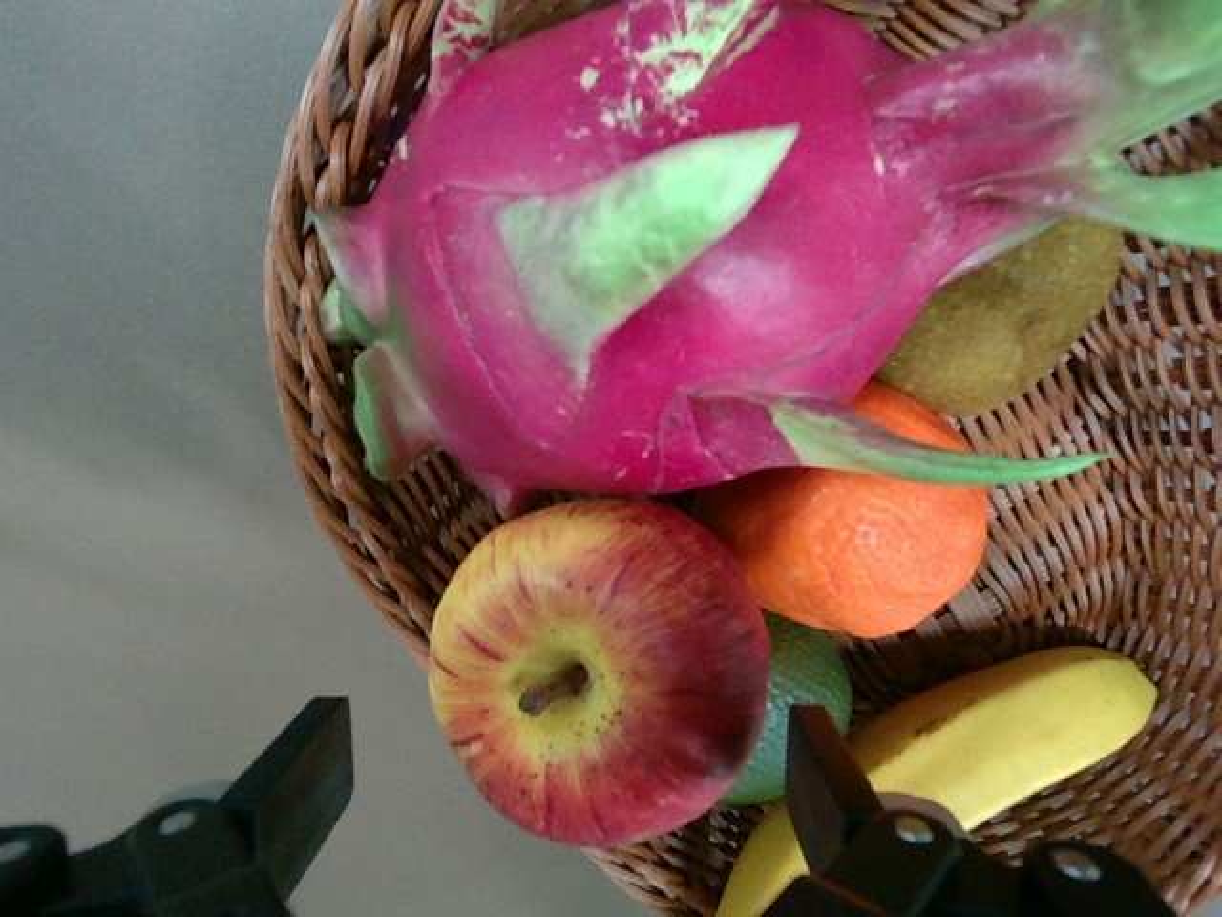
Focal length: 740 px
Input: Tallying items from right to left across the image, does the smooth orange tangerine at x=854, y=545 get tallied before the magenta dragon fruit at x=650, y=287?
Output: yes
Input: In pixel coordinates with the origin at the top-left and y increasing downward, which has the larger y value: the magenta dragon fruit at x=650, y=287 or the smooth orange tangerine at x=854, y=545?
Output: the smooth orange tangerine
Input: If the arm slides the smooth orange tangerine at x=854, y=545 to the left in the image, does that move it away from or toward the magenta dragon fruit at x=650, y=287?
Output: toward
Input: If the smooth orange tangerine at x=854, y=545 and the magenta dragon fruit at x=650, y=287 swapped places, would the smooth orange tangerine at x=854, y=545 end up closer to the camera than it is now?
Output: yes
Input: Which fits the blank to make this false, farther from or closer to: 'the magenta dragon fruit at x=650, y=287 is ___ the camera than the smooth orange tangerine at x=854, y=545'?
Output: farther from
